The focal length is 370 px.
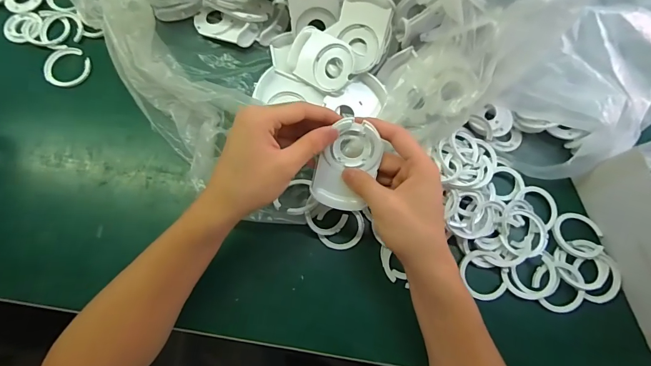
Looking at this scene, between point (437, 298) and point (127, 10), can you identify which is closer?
point (437, 298)

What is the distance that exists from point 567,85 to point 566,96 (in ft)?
0.038

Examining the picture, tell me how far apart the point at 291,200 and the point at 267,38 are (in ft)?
0.686

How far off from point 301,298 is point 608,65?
1.304 ft

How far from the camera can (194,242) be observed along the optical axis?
0.292 m

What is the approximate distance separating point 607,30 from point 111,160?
54.9cm

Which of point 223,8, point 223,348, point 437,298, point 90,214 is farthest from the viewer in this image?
point 223,348

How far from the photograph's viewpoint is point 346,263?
0.389 meters

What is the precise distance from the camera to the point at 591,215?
0.409 meters

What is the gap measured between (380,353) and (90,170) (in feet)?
1.202

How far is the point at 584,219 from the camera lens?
16.07 inches

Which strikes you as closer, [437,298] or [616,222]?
[437,298]

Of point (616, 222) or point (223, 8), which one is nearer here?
point (616, 222)

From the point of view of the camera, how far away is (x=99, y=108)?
0.427 meters

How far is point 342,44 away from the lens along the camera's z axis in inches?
15.98

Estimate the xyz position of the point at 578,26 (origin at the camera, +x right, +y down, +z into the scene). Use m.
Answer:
(0.260, -0.161, 0.377)

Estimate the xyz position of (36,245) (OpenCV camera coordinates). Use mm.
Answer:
(-306, 66, 388)

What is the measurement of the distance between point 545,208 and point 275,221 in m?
0.299

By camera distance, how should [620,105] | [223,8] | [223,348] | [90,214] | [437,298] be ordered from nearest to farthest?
[437,298] < [620,105] < [90,214] < [223,8] < [223,348]

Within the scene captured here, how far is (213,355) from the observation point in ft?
1.810

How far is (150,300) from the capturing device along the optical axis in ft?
0.992

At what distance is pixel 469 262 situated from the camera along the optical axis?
1.268 feet

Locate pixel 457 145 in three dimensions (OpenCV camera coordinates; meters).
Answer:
(0.150, -0.042, 0.415)
